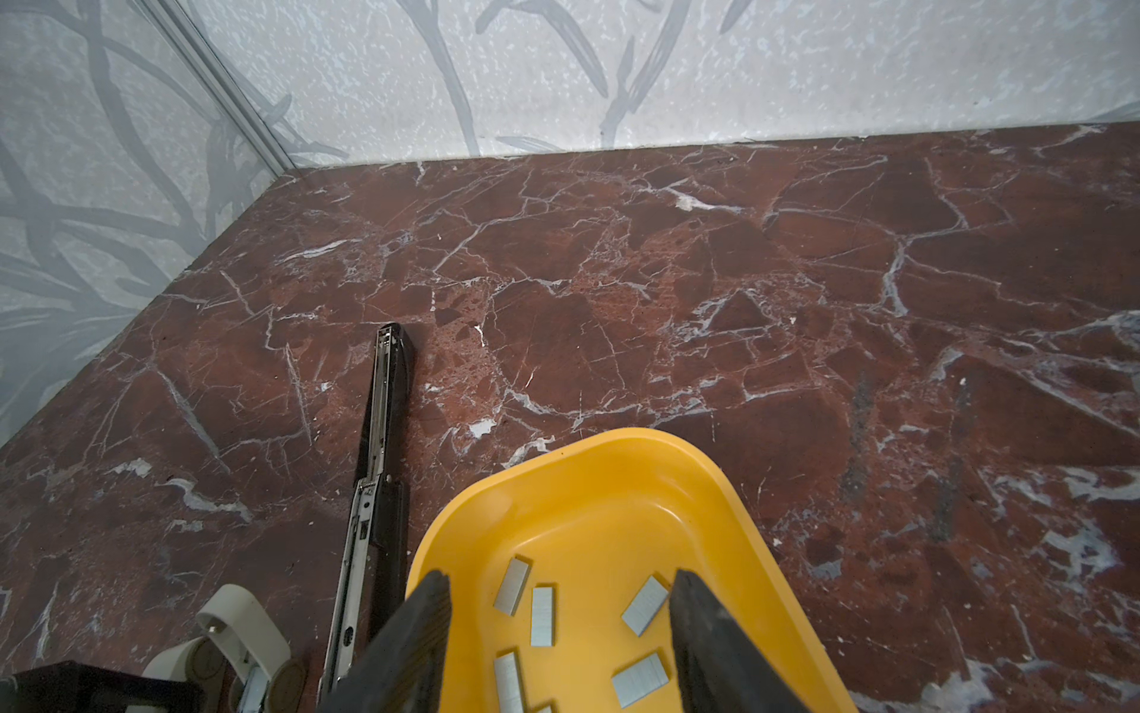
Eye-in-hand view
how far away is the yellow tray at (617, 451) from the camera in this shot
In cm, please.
22.1cm

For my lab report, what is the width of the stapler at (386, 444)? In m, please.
0.037m

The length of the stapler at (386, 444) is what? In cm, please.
21.9cm

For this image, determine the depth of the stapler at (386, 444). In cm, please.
30.0cm

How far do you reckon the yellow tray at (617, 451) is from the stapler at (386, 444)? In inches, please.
7.1in

